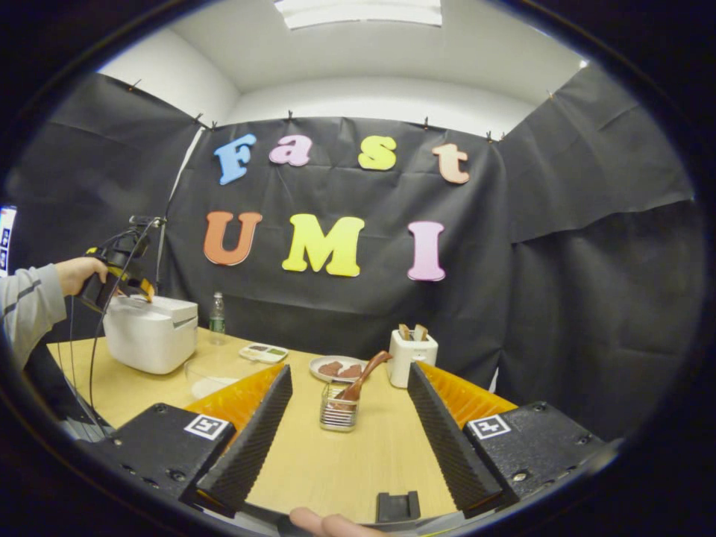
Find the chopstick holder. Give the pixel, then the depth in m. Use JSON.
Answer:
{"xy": [338, 415], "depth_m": 0.369}

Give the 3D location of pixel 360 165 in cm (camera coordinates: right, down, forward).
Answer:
(1.8, -59.9, 111.6)

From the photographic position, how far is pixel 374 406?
0.49m

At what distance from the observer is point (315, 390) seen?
54.7 centimetres

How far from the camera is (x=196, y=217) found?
1013mm

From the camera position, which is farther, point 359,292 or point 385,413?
point 359,292

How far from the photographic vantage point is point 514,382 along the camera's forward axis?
2.396 feet

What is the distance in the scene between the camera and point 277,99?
1256 mm

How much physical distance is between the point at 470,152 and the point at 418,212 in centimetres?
56.6

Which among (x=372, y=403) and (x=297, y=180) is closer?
(x=372, y=403)

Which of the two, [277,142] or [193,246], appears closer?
[193,246]

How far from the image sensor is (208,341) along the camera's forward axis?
29.95 inches

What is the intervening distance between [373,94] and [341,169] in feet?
2.92

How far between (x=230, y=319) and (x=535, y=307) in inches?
52.12

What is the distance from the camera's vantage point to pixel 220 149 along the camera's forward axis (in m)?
1.10

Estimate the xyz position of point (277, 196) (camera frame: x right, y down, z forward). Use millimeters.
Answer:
(-396, -406, 1083)

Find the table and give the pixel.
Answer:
(329,462)

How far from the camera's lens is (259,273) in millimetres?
1027

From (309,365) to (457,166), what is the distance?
1228 millimetres
